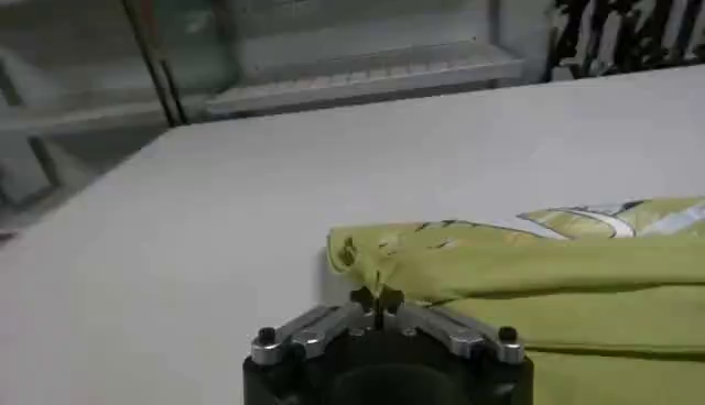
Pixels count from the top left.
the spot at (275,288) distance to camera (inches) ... 9.8
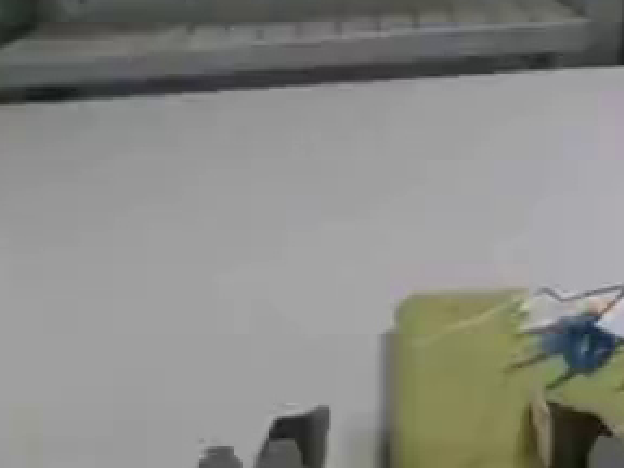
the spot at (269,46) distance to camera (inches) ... 40.0
